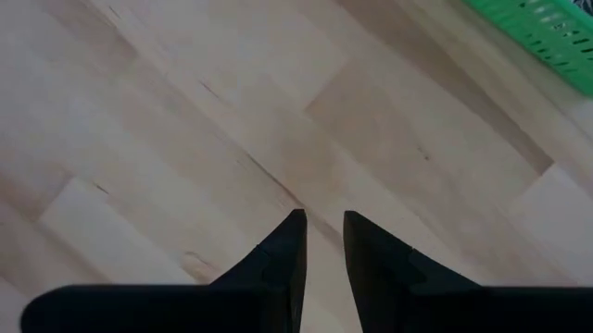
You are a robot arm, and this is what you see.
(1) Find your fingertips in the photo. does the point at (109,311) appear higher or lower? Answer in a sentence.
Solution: In the photo, the point at (109,311) appears lower than the fingertips.
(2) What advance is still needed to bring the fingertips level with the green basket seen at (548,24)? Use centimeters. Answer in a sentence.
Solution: Ignoring sideways offset, the green basket is ahead of the fingertips along the gripper's axis by 8 cm.
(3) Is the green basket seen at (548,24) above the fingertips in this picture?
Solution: Yes.
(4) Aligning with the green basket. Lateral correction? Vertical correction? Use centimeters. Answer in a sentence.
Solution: Before approaching the green basket, the arm must first move 12 cm to the right and 7 cm up.
